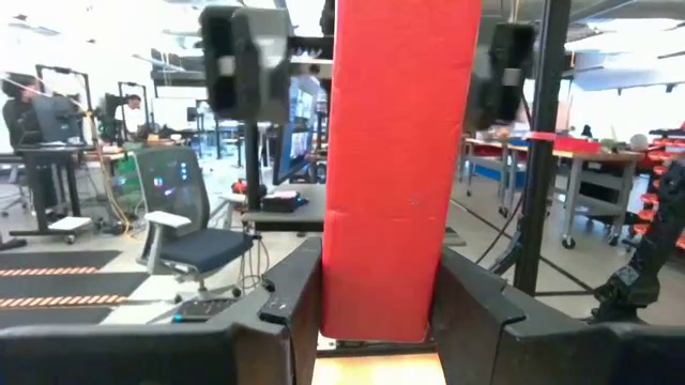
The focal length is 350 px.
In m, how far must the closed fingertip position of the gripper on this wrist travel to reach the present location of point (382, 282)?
0.022

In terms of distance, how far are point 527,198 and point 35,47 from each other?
209.99 inches

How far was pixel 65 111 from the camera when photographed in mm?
3332

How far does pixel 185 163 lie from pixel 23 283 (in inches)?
65.31

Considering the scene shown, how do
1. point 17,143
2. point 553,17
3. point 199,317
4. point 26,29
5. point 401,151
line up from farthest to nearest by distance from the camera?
point 26,29 → point 17,143 → point 199,317 → point 553,17 → point 401,151

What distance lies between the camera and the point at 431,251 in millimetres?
85

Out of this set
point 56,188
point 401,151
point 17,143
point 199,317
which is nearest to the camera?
point 401,151

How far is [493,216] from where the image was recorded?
13.800 feet

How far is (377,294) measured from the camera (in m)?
0.089

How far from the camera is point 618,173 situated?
332.8 cm

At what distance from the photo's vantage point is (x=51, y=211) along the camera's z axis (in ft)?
11.329

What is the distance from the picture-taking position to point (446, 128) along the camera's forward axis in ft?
0.249

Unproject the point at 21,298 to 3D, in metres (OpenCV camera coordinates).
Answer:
(-2.226, 0.710, 2.363)

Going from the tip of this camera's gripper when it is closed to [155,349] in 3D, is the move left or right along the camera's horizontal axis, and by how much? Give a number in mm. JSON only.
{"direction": "left", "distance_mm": 29}

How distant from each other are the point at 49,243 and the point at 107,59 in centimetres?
227.4

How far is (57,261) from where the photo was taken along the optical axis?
2922mm

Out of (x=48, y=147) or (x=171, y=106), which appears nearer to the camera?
(x=48, y=147)

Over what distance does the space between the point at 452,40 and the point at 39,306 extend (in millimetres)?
3118

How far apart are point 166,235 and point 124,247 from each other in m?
1.703

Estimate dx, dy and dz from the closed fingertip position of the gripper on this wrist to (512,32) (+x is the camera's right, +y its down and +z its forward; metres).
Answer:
(0.083, -0.110, 0.082)

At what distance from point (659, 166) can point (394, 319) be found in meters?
4.122

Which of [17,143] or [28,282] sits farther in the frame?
[17,143]

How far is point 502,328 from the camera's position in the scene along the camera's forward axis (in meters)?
0.061

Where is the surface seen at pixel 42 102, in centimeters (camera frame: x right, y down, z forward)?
(-279.3, -86.4, 315.9)

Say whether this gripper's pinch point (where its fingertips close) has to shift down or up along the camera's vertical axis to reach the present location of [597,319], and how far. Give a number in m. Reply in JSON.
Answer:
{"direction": "down", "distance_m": 0.262}

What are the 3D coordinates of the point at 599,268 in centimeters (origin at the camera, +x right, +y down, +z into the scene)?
(215.9, 62.1, 290.9)

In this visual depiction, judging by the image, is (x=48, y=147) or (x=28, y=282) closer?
(x=28, y=282)
